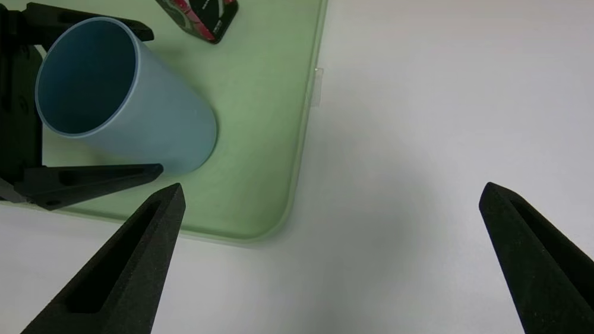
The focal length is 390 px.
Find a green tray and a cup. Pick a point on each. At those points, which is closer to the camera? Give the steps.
Green tray: at (248, 72), depth: about 30.7 cm
Cup: at (89, 84), depth: about 24.9 cm
Depths: 24.9 < 30.7
Closer to the camera: cup
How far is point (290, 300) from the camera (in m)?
0.271
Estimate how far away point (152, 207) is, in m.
0.108
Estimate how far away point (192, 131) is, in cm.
26.7
